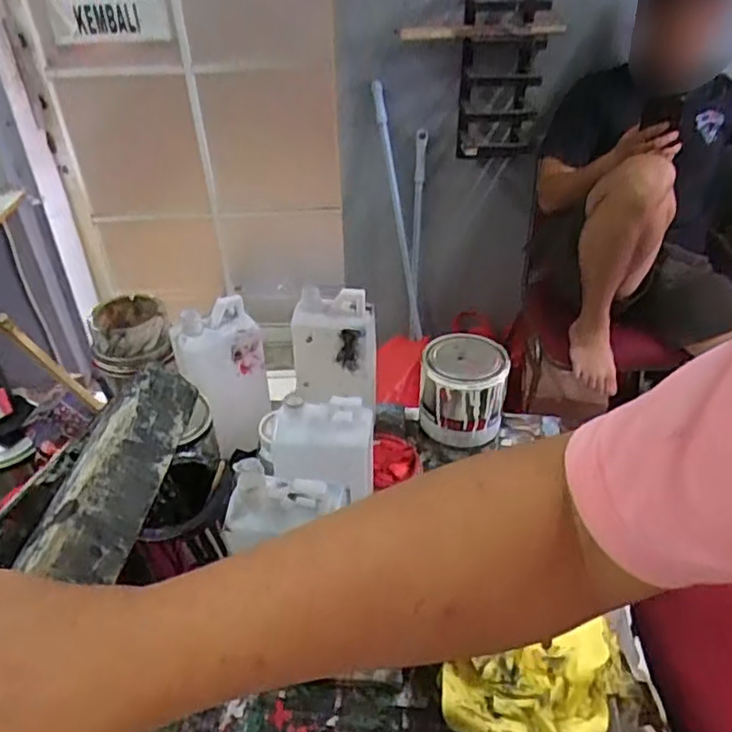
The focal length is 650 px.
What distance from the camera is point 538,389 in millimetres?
2000

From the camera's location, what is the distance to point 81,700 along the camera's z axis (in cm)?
21.8

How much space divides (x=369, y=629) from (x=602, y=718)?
1.402 feet

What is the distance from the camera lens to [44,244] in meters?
2.220

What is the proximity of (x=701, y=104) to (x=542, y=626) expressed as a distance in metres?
1.846

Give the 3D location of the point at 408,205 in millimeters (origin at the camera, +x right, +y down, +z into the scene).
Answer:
(147, -552, 2223)

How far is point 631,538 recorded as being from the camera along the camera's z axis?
0.290m

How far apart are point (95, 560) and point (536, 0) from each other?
2132 millimetres

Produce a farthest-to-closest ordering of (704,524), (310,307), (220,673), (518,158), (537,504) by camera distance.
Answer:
(518,158)
(310,307)
(537,504)
(704,524)
(220,673)

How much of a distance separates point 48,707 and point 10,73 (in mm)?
2397

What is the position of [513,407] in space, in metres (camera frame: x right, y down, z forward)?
(0.466, 0.130, 2.041)

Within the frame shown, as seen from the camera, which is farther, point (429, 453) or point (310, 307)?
point (429, 453)

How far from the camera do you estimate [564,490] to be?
1.033 ft

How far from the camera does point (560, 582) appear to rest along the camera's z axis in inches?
12.12

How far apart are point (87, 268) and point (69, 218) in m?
0.201

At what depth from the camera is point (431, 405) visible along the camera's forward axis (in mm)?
831

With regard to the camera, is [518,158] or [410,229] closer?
[518,158]

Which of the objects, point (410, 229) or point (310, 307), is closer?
point (310, 307)

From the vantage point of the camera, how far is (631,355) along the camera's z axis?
1759 mm

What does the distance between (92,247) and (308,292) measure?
1963mm

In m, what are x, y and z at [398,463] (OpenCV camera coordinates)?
(0.039, 0.117, 0.774)

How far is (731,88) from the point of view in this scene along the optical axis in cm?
181.2

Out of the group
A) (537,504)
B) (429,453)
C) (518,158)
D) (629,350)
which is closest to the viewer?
(537,504)
